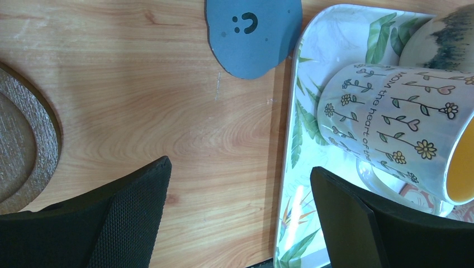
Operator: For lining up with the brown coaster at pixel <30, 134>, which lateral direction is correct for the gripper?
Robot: left
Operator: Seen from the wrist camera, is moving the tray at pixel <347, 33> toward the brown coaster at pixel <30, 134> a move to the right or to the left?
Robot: left
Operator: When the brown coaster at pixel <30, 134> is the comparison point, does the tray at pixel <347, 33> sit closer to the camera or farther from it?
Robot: farther
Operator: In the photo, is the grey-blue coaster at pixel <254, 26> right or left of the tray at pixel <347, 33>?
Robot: left
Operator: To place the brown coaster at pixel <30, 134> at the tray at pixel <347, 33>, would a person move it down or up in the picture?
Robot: up
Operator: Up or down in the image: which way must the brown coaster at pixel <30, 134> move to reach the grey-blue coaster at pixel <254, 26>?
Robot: up
